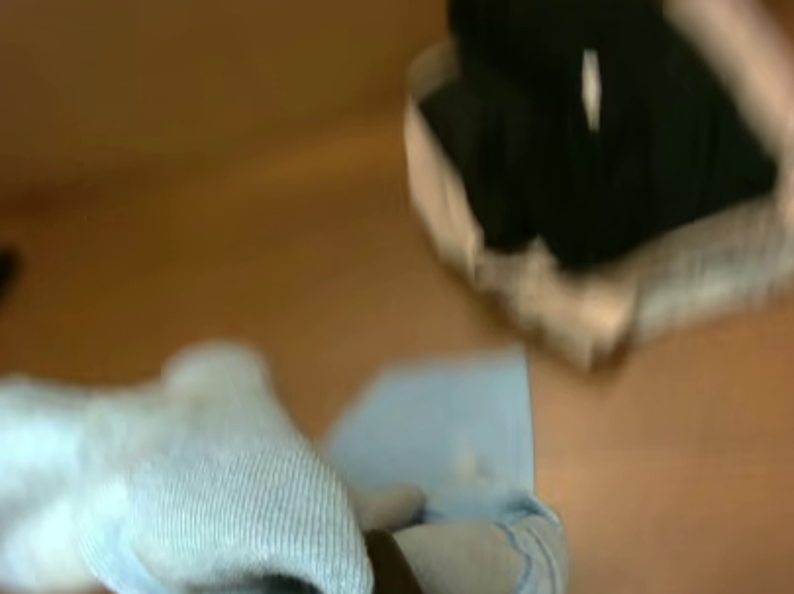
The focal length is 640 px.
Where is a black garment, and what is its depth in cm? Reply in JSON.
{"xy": [587, 187], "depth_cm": 41.8}
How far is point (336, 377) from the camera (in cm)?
56.1
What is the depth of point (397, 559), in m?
0.080
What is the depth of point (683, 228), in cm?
42.1
